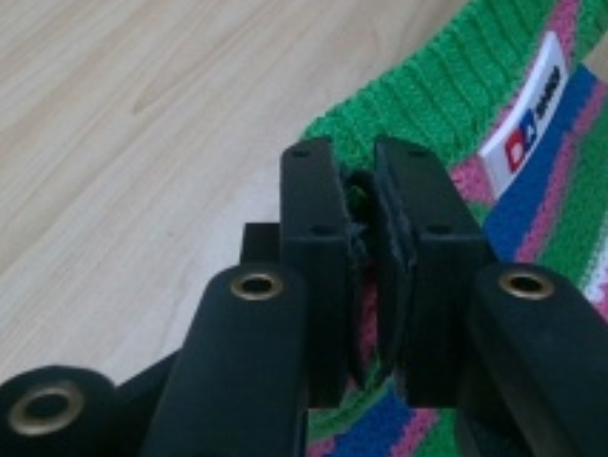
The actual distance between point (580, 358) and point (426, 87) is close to 67 millimetres.
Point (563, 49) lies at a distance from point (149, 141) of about 154 millimetres.
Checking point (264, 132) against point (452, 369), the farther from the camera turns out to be point (264, 132).
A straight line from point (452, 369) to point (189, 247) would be 143 millimetres long.
